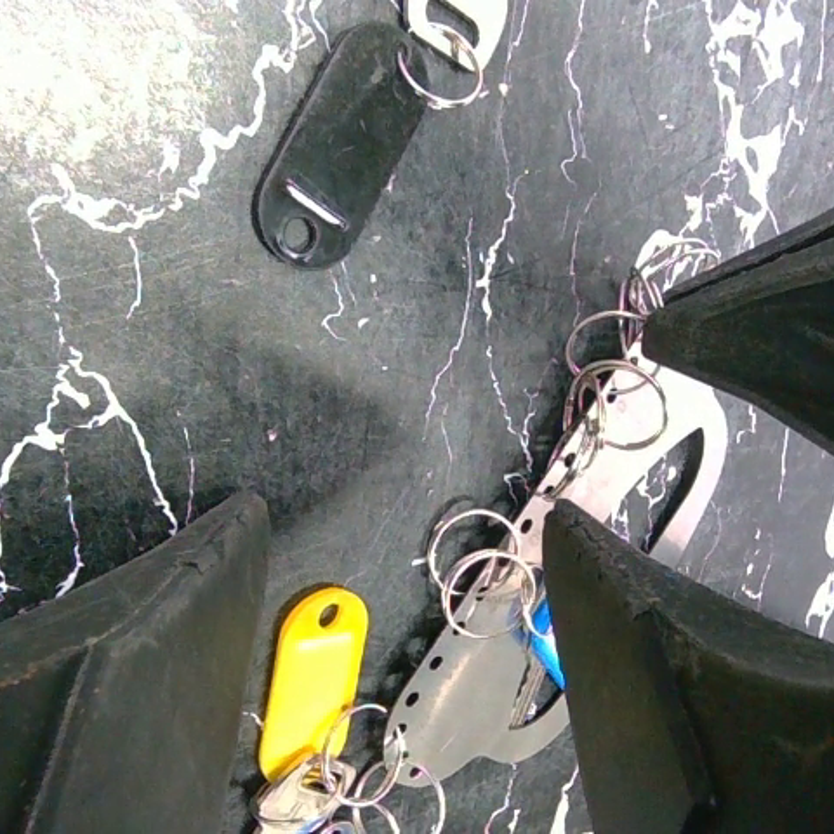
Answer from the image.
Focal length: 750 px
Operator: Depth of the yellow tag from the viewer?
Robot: 16.4 cm.
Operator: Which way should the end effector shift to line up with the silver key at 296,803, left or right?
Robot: Left.
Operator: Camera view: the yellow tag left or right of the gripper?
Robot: Left.
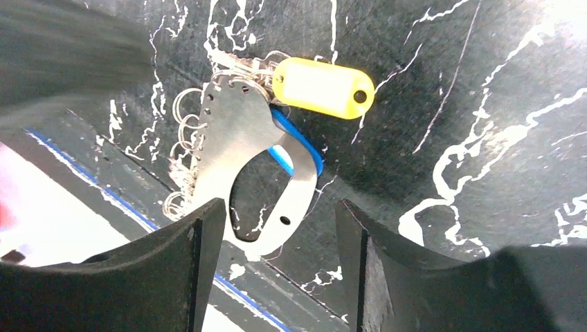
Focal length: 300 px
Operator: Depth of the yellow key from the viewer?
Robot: 13.7 cm.
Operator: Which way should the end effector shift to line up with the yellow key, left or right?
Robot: Right.
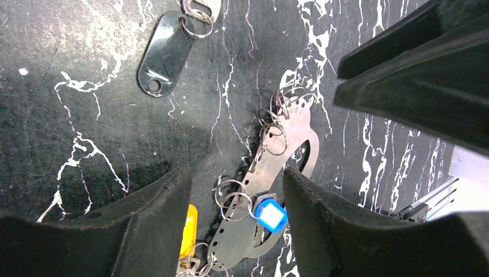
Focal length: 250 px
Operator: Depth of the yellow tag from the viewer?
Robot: 16.7 cm.
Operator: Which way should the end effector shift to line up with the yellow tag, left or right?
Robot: Left.
